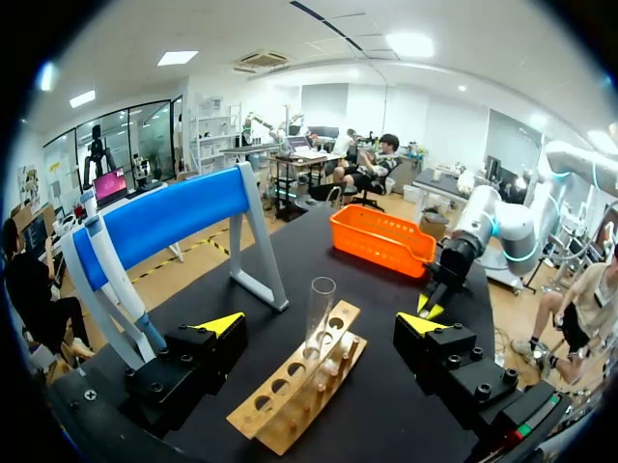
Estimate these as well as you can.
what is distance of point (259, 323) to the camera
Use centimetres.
35.6 centimetres

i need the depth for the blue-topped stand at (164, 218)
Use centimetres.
19.6 centimetres

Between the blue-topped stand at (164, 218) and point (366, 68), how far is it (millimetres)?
4533 millimetres

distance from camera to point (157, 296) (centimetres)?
122.8 centimetres

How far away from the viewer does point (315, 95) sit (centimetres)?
489.8 centimetres

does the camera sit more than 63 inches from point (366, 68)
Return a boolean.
true

